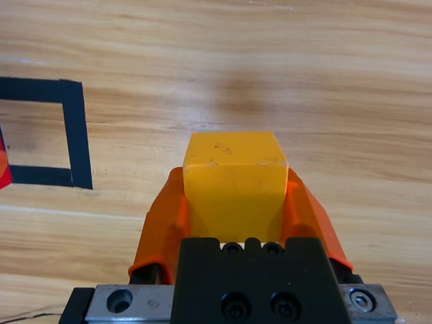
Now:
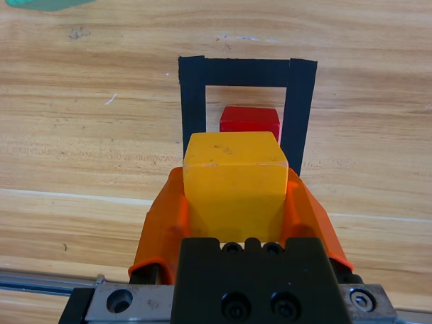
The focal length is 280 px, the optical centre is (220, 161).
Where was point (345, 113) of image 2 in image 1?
[116, 127]
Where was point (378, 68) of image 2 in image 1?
[132, 89]
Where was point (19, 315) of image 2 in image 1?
out of view
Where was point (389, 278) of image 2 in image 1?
hidden
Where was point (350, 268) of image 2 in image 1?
on the gripper
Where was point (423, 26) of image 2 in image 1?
[158, 57]
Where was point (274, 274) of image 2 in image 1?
on the gripper
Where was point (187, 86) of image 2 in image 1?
out of view
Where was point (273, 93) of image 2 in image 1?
[52, 108]
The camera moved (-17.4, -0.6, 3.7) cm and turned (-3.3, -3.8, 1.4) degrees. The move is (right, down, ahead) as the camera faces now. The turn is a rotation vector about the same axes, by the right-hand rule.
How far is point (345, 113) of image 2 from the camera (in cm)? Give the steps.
Match in image 1: (116, 127)
Lens distortion: small
Without the rotation = (116, 127) rotated by (3.3, 3.8, -1.4) degrees = (135, 114)
Parallax in x = 135 − 345 = -210 px
Pixels from centre = 135 − 220 = -85 px
Depth = (focal length × move right − pixels from centre × move ahead) / parallax = (280 × (-17.4) − (-85) × 3.7) / (-210) = (-4872 − (-314.5)) / (-210) = -4557.5 / (-210) = 21.7 cm
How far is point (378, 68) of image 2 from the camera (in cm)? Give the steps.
Match in image 1: (132, 89)
Lens distortion: small
Without the rotation = (132, 89) rotated by (3.3, 3.8, -1.4) degrees = (149, 75)
Parallax in x = 149 − 378 = -229 px
Pixels from centre = 149 − 220 = -71 px
Depth = (focal length × move right − pixels from centre × move ahead) / parallax = (280 × (-17.4) − (-71) × 3.7) / (-229) = (-4872 − (-262.7)) / (-229) = -4609.3 / (-229) = 20.1 cm
